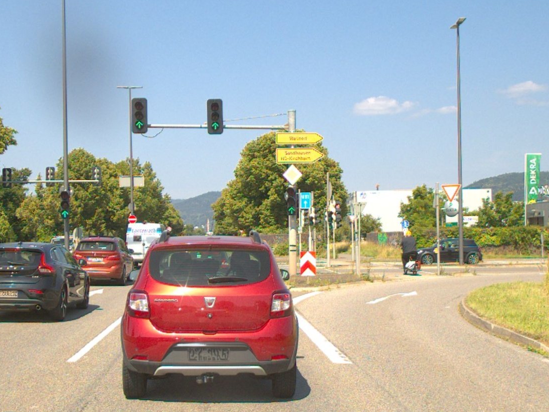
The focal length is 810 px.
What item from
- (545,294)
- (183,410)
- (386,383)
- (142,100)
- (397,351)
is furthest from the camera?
(142,100)

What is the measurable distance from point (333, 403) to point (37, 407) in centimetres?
276

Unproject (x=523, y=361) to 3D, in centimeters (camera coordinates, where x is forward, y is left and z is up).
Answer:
(1054, -320, -191)

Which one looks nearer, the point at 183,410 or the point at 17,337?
the point at 183,410

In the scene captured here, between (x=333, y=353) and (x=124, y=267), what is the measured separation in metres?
16.6

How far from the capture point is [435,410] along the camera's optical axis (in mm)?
7441

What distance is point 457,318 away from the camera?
53.4ft

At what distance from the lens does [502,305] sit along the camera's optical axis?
16.4m

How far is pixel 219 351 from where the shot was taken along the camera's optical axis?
7.38 metres

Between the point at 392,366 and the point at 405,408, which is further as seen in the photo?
the point at 392,366

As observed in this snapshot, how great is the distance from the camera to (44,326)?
14035 millimetres

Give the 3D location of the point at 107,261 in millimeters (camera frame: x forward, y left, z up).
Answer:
(25745, 5391, -1710)

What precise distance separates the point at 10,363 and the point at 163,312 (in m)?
3.56

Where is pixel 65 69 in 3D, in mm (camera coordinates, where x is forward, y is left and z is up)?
(33842, 8820, 5494)

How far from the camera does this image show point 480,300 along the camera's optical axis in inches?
699

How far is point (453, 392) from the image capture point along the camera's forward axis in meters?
8.25

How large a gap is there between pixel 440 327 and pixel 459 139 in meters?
30.2

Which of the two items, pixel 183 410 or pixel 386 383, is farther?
pixel 386 383

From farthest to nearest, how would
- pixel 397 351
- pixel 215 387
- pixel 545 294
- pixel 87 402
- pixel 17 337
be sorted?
1. pixel 545 294
2. pixel 17 337
3. pixel 397 351
4. pixel 215 387
5. pixel 87 402

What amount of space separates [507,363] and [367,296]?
11.8m

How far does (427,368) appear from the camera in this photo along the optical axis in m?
9.85

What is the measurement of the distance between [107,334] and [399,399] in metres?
6.32

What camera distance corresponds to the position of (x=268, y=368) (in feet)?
23.6
